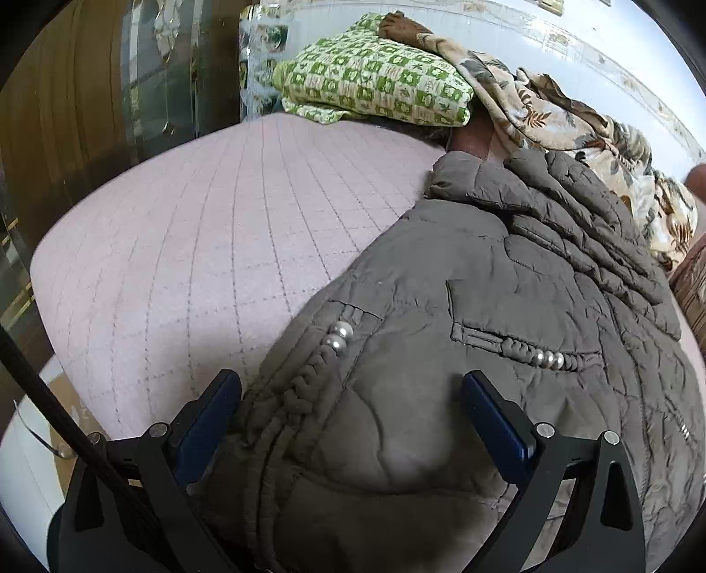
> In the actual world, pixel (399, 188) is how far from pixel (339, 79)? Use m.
About 0.407 m
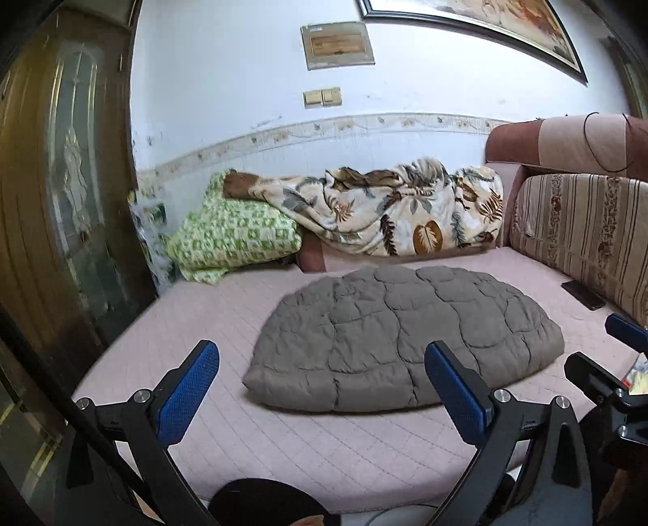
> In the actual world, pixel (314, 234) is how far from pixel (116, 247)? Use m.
About 0.942 m
